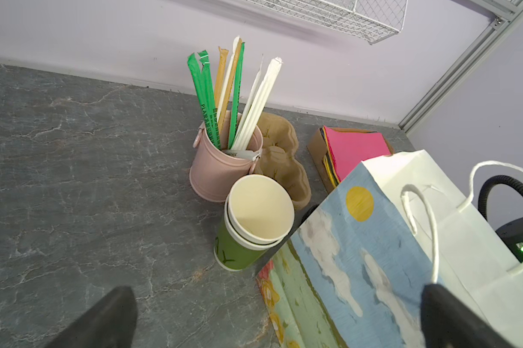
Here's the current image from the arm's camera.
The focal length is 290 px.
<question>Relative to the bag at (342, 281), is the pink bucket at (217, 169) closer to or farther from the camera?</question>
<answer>farther</answer>
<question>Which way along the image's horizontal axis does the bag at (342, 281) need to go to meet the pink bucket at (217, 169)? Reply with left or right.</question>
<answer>left</answer>
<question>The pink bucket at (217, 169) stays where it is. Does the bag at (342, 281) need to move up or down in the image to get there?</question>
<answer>up</answer>
